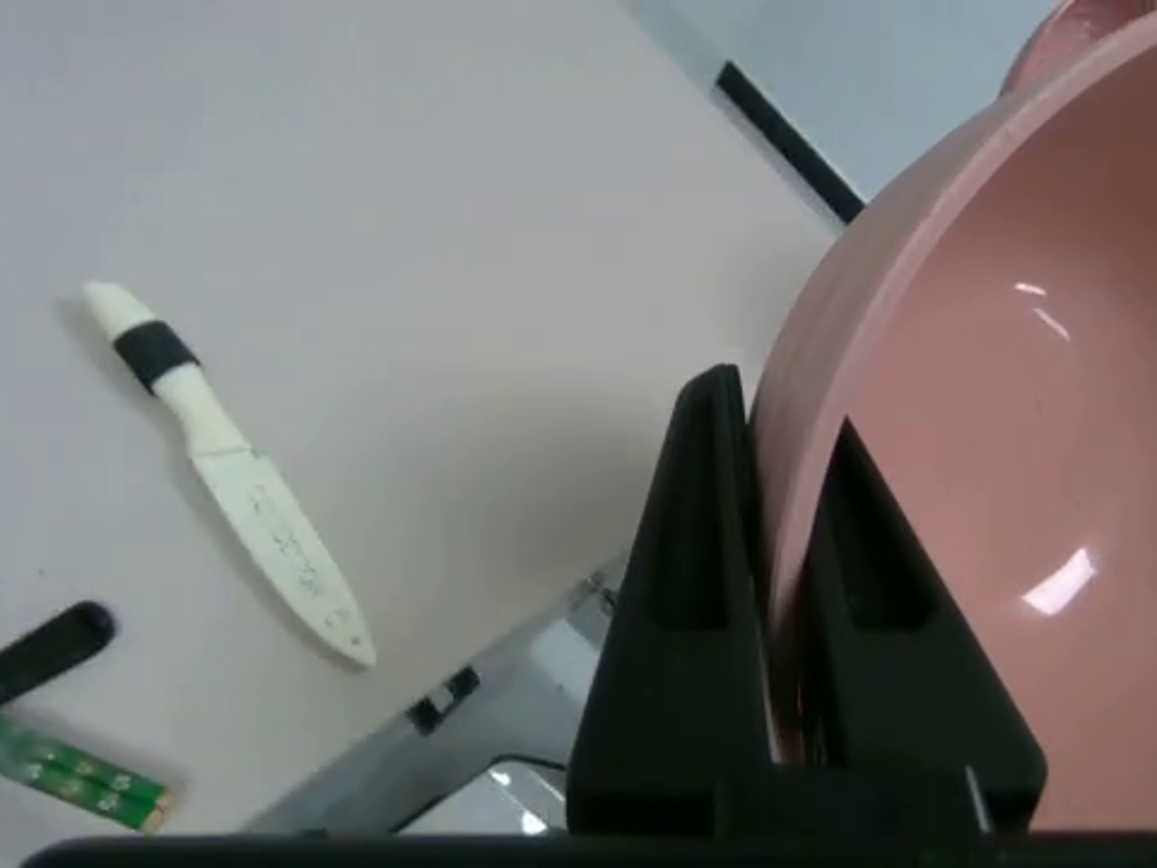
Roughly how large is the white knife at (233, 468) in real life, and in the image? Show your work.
Physical size ~ 20.2 cm
Opposite edges: (112, 285), (365, 665)
Size in the image = sqrt((365 - 112)**2 + (665 - 285)**2) = 457 px
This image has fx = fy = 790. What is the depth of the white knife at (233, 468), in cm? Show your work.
Distance = focal length * physical size / size in the image = 790 * 20.2 / 457 = 34.9 cm
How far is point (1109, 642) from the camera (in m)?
0.16
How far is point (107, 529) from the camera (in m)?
0.30
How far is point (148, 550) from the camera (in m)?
0.31
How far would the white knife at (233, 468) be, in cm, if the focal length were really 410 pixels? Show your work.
Distance = focal length * physical size / size in the image = 410 * 20.2 / 457 = 18.1 cm
